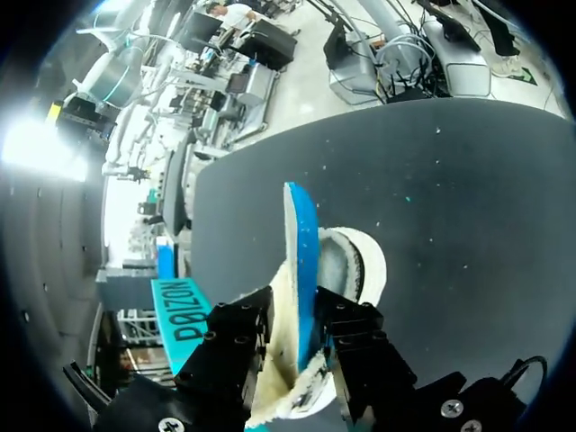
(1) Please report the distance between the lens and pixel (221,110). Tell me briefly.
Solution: I'd say 70.2 in.
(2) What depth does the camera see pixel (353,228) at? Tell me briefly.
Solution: I'd estimate 6.9 in.
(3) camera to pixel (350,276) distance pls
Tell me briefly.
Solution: Close to 4.7 in.
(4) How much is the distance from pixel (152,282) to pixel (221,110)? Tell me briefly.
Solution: My estimate is 78.4 in.
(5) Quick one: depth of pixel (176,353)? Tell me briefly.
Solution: It's about 9.2 in away.
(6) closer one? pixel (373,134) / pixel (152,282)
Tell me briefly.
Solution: Pretty sure it's pixel (373,134).
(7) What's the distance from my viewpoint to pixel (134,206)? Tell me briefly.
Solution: Around 130.3 in.
